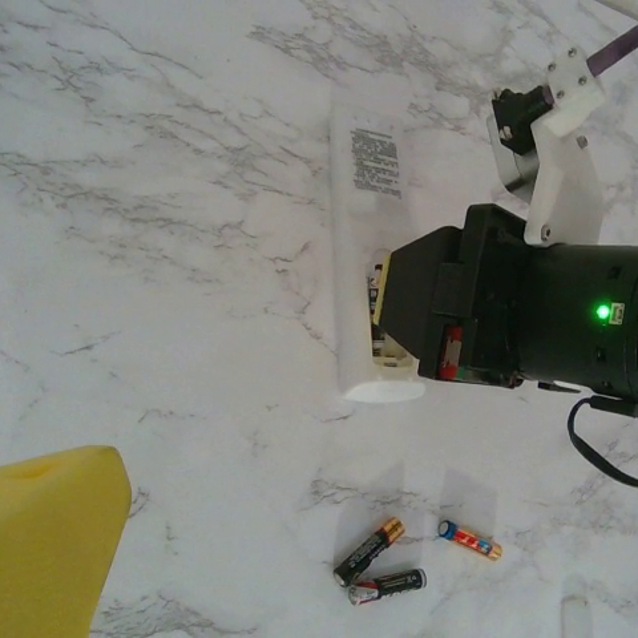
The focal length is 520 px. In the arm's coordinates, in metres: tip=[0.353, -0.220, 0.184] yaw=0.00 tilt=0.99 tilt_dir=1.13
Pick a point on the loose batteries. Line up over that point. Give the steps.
Loose batteries: pixel (387, 582)
Where the gripper would land: (181, 489)
Offset right in the image ≈ 0.105 m
Offset up in the image ≈ -0.043 m
Image right, in the arm's axes = (cos(yaw), sin(yaw)) = (cos(0.00), sin(0.00)) = (1.000, 0.000)
Image up, in the arm's axes = (-sin(yaw), cos(yaw)) = (0.000, 1.000)
Move = offset right × image right + offset up × image up = 0.105 × (1.000, 0.000) + (-0.043) × (0.000, 1.000) = (0.105, -0.043) m
New position = tip + move = (0.353, -0.220) + (0.105, -0.043) = (0.458, -0.263) m
Distance to move = √(0.105² + (-0.043)²) = 0.113 m
Lined up before the move (within 0.02 m)? 0.113 ≥ 0.02, so no
